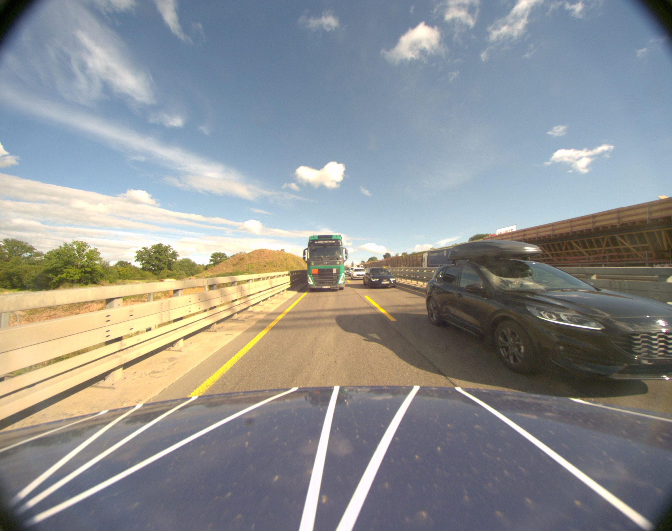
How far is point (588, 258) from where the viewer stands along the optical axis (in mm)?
25163

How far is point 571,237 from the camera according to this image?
23215mm

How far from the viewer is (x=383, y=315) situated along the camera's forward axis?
319 inches

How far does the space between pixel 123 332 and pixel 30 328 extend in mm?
922

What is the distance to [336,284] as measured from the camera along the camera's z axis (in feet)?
50.7

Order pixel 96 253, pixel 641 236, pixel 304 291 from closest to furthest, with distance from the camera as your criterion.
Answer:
1. pixel 304 291
2. pixel 641 236
3. pixel 96 253

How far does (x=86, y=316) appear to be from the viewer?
9.05 feet

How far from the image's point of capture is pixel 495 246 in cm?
2652

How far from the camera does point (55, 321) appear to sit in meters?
2.44

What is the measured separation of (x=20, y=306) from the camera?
148 ft

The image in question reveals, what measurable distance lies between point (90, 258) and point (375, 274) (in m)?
102

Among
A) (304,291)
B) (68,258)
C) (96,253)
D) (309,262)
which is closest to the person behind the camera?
(309,262)

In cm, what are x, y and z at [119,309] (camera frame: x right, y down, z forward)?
(-296, 57, 320)

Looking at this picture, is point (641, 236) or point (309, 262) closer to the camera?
point (309, 262)

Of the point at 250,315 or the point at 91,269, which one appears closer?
the point at 250,315

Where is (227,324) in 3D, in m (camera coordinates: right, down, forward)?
(-3.24, 1.65, 6.94)

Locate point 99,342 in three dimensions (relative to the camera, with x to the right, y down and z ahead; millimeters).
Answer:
(-2815, 875, 2791)

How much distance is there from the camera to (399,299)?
11.8 metres

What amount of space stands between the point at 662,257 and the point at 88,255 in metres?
125

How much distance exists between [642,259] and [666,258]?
1.18 m

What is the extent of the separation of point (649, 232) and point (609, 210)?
12.9 feet

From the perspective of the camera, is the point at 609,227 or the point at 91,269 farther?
the point at 91,269

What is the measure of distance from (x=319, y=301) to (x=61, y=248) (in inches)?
4248
